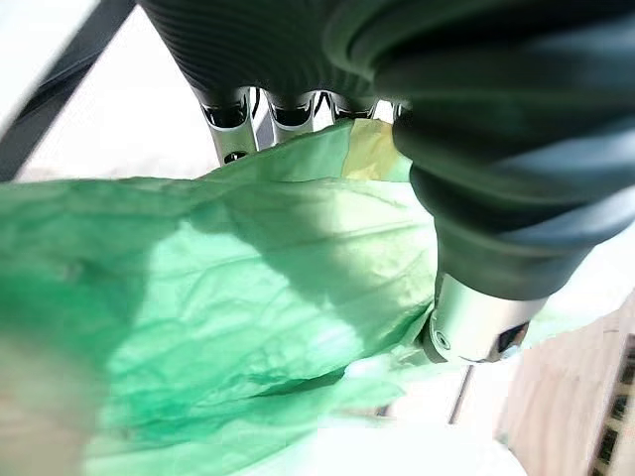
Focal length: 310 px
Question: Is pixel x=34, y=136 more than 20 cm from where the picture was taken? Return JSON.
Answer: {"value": false}

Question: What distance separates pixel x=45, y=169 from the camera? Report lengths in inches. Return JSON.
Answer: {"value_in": 5}

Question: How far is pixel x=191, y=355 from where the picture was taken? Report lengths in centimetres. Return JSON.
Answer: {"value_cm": 11}

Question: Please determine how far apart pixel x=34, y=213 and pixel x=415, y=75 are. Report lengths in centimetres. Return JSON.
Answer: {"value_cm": 13}

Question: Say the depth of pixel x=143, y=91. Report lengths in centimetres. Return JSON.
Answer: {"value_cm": 14}

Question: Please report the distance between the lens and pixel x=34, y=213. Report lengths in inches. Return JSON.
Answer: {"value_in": 4}

